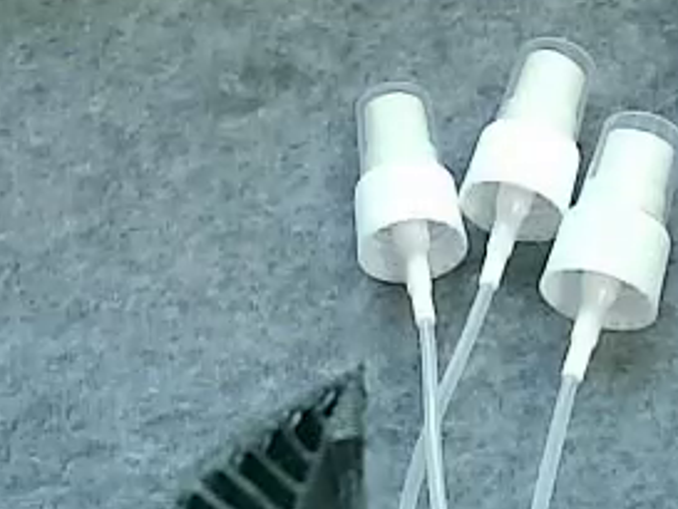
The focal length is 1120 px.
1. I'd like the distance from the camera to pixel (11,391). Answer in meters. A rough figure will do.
0.26 m.
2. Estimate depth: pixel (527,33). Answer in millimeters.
267 mm.
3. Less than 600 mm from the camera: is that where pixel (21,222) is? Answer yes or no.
Yes.
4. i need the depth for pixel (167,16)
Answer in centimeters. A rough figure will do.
31 cm.
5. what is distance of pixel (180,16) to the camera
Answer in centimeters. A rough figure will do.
30 cm.
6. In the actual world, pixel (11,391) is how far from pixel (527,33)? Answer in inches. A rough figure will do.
6 in.
